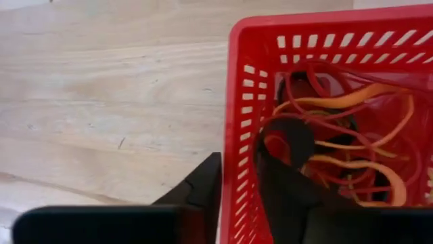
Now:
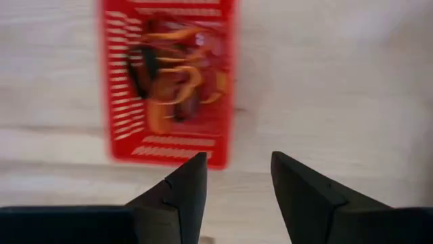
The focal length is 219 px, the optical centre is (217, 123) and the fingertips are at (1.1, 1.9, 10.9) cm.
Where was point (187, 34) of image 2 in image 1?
[365, 99]
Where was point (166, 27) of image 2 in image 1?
[326, 86]
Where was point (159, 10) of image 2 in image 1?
[315, 58]
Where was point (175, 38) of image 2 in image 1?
[345, 106]
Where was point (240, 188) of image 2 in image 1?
out of view
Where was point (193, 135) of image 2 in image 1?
out of view
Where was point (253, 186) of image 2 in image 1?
out of view
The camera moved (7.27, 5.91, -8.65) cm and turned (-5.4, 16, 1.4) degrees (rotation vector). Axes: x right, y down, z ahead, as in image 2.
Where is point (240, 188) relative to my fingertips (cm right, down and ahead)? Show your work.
In image 1: out of view, so can't triangulate
Depth by eye ≈ 27.0 cm
Right of the camera = (x - centre x) · depth / focal length = (240 - 217) · 27.0 / 219 = 2.8 cm
Down from the camera = (y - centre y) · depth / focal length = (188 - 123) · 27.0 / 219 = 8.0 cm
Offset = (right, down, depth) - fingertips = (2.8, 8.0, 27.0) - (1.1, 1.9, 10.9) = (1.7, 6.1, 16.1) cm
Would the fingertips close on that exact spot? no
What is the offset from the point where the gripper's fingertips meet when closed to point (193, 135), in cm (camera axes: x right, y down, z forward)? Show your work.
In image 1: out of view, so can't triangulate
Depth by eye ≈ 25.5 cm
Right of the camera = (x - centre x) · depth / focal length = (193 - 217) · 25.5 / 219 = -2.8 cm
Down from the camera = (y - centre y) · depth / focal length = (135 - 123) · 25.5 / 219 = 1.4 cm
Offset = (right, down, depth) - fingertips = (-2.8, 1.4, 25.5) - (1.1, 1.9, 10.9) = (-3.9, -0.5, 14.6) cm
Would the fingertips close on that exact spot? no
